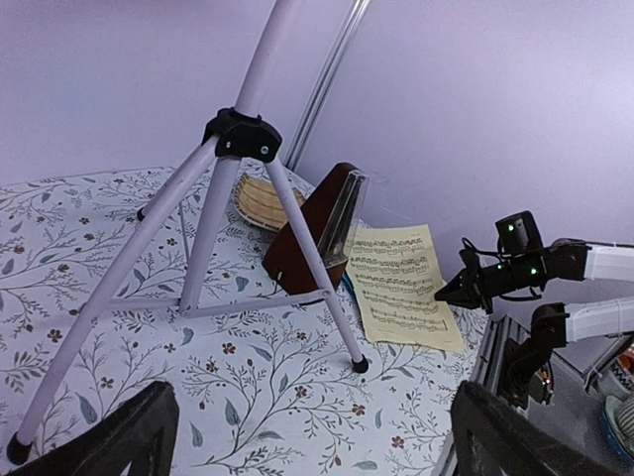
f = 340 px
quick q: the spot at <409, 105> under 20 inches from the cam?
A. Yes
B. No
B. No

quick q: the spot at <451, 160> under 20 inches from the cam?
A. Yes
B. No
B. No

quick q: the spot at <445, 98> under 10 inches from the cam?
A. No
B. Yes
A. No

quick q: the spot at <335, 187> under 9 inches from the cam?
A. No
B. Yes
A. No

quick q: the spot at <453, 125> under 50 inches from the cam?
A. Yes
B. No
A. Yes

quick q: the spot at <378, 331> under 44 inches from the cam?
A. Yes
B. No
A. Yes

